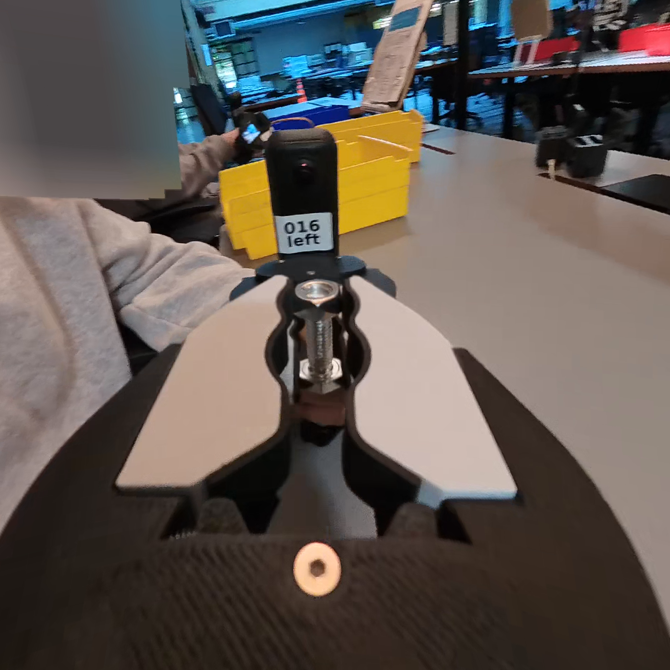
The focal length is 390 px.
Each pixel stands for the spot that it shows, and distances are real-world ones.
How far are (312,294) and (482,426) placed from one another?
74mm

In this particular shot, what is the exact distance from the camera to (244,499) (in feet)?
0.244

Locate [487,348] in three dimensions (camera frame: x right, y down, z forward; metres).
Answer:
(0.133, 0.010, 0.348)

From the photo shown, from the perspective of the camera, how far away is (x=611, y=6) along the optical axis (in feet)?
9.172

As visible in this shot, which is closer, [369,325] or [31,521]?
[31,521]

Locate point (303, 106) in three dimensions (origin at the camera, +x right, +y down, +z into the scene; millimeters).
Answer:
(-172, -1240, 1969)

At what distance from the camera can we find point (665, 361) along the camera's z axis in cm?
30.8

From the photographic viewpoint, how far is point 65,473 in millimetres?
66

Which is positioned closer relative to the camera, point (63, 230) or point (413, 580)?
point (413, 580)

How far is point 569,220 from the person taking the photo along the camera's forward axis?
525 mm

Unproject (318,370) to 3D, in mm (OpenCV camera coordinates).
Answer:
(-7, 13, 147)

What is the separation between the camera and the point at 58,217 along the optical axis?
31.7cm

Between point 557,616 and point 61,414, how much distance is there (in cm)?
36.4

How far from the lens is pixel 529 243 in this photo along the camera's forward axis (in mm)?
491

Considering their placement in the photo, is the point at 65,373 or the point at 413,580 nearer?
the point at 413,580

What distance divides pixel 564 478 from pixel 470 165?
34.39 inches

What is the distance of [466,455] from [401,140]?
972 millimetres

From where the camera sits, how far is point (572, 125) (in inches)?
26.91

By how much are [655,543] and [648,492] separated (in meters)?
0.030

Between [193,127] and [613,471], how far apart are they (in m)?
4.822

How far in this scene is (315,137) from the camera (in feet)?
0.728

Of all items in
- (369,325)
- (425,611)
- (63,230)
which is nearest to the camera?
(425,611)

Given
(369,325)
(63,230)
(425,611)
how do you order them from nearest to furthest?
(425,611), (369,325), (63,230)
